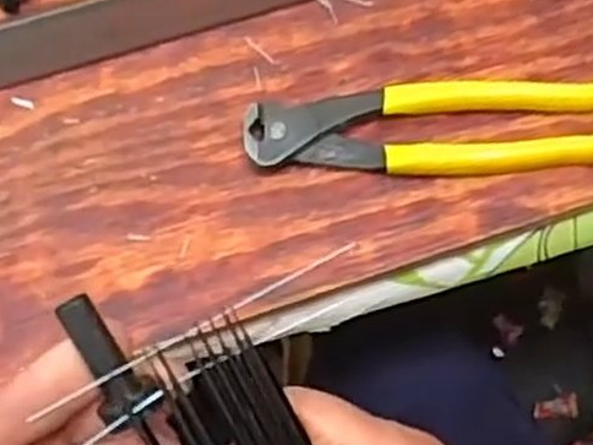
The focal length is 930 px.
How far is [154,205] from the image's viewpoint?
0.408 m

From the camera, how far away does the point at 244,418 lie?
26.1 cm

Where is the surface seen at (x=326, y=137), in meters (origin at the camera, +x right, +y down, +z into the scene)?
(0.013, -0.037, 0.408)

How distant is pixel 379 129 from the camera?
0.412 metres

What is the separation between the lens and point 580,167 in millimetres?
403

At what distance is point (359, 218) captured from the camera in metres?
0.403

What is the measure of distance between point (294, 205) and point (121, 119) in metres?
0.088

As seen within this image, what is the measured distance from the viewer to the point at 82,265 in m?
0.402

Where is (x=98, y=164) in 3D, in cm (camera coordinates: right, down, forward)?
(-8.7, -2.5, 41.6)

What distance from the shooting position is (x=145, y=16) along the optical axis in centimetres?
43.0

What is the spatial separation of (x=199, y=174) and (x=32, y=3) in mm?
120

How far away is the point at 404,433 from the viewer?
257 millimetres

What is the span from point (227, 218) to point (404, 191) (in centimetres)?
7.8

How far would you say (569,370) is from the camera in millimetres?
1142

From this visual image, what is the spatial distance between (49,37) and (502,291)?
824 millimetres

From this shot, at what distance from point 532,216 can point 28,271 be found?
218 millimetres

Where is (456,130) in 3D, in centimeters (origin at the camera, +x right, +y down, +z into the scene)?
(7.2, -4.1, 41.6)

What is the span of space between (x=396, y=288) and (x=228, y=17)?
148 mm
